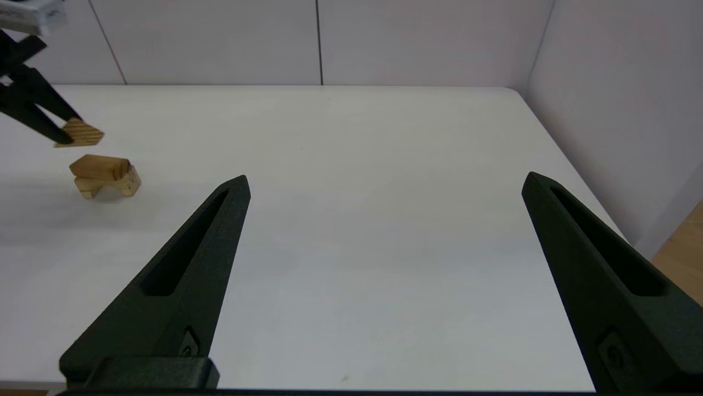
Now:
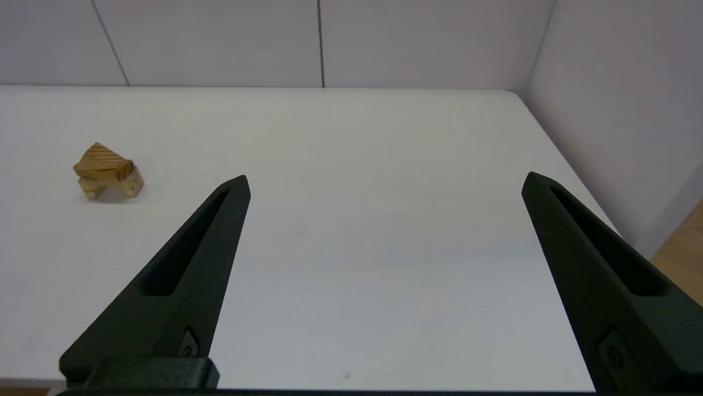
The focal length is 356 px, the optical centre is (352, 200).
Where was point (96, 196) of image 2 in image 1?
[93, 195]
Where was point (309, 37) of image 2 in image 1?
[307, 35]
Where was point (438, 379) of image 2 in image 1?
[438, 380]
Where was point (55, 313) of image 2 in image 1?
[51, 315]
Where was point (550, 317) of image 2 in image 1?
[551, 317]
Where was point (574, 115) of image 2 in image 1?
[575, 113]
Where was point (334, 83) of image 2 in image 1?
[332, 81]
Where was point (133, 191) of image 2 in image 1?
[130, 190]
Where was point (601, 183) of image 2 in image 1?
[602, 181]
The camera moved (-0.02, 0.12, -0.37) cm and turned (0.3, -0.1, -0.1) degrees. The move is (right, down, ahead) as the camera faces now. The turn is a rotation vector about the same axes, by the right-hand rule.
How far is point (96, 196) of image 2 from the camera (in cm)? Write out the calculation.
Match in image 1: (93, 195)
Lens distortion: small
Corrected for the turn = (93, 195) rotated by (-0.3, 0.1, 0.1) degrees = (94, 196)
Disparity in x = 94 - 96 = -2 px, too small to triangulate
Depth by eye ≈ 43.6 cm
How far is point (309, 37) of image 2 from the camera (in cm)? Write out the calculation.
Match in image 1: (307, 35)
Lens distortion: small
Corrected for the turn = (307, 35) rotated by (-0.3, 0.1, 0.1) degrees = (308, 37)
Disparity in x = 308 - 309 = -1 px, too small to triangulate
Depth by eye ≈ 63.0 cm
